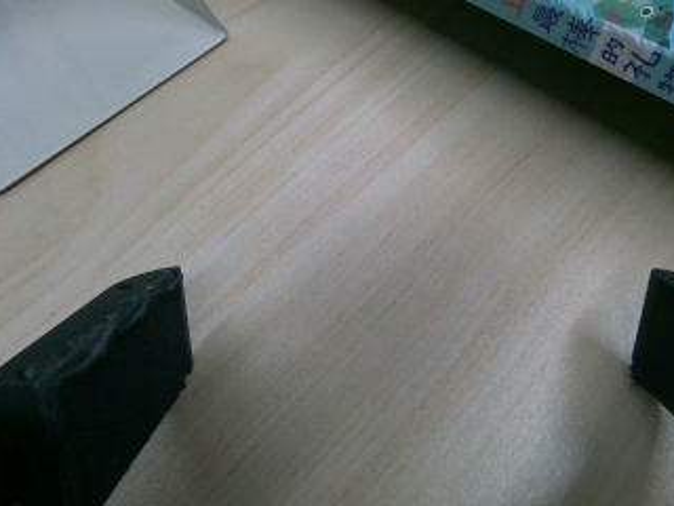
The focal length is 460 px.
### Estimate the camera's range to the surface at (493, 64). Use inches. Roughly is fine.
It's roughly 5 inches from the lens.

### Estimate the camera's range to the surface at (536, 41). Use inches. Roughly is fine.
5 inches or so.

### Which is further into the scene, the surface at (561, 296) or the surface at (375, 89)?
The farther one is the surface at (375, 89).

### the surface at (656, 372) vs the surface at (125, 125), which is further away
The surface at (125, 125) is further.

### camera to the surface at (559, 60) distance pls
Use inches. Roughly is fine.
It's roughly 5 inches from the lens.

